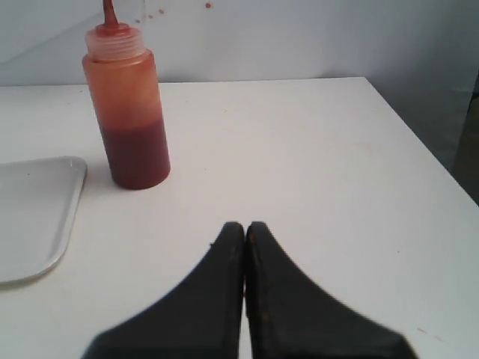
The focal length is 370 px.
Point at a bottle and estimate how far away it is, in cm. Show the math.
Location: (128, 112)
Edge pixels: (93, 102), (158, 86)
Size in the image = √((158 - 93)² + (102 - 86)²) = 67 px
Real size ≈ 7.1 cm
Distance = focal length × real size / size in the image = 370 × 7.1 / 67 = 39.2 cm
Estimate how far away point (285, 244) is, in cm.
37.6
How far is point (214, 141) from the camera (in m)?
0.563
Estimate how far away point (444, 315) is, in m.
0.307
